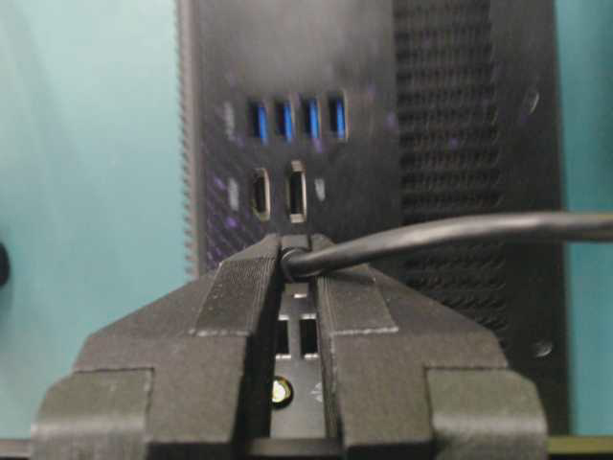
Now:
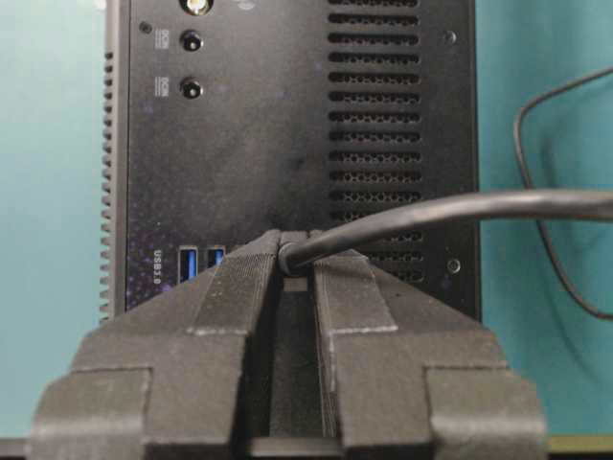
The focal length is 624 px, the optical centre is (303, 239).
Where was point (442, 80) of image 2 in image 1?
out of view
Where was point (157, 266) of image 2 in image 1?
[226, 127]
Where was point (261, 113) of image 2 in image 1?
out of view
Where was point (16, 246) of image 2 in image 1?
[134, 179]
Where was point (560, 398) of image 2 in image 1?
out of view
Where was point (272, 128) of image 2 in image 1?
out of view
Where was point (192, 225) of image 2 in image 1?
[257, 86]
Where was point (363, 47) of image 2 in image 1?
out of view
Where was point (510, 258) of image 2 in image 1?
out of view
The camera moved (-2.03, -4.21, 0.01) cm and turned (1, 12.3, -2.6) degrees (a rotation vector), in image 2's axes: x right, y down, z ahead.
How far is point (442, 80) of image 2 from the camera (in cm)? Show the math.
In image 1: out of view, so can't triangulate
Depth by eye ≈ 20.0 cm
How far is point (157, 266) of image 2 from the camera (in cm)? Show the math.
In image 1: (226, 127)
Lens distortion: small
Corrected for the turn = (226, 127) rotated by (-1, -12.3, 2.6) degrees = (90, 126)
Shift in y = 126 - 266 = -140 px
Pixels from centre = 126 - 239 = -113 px
Depth = (focal length * move down - pixels from centre * move ahead) / shift = (624 * (-4.21) - (-113) * 0.01) / (-140) = (-2627.04 - (-1.13)) / (-140) = -2625.91 / (-140) = 18.8 cm
